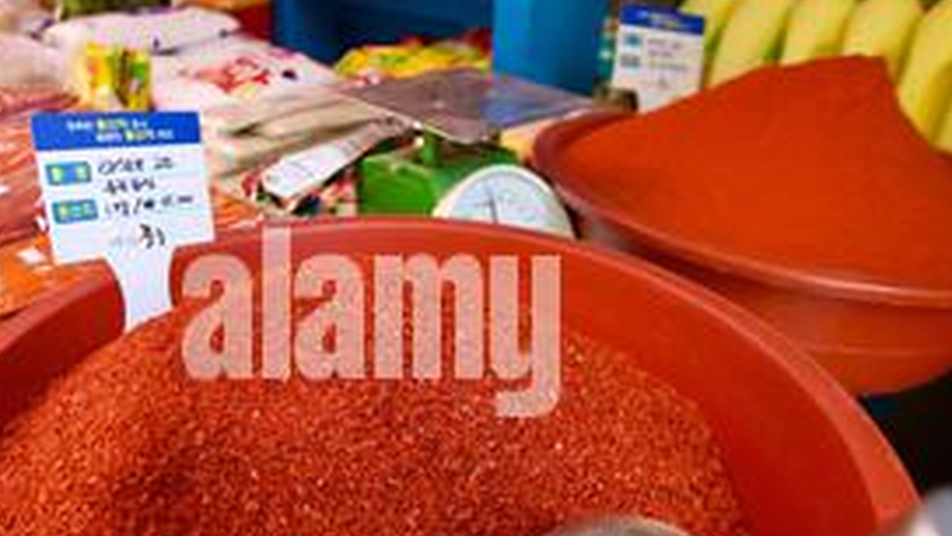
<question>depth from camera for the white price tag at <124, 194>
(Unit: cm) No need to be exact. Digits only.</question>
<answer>65</answer>
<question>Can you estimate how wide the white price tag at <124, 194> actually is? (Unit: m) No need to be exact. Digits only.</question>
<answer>0.11</answer>
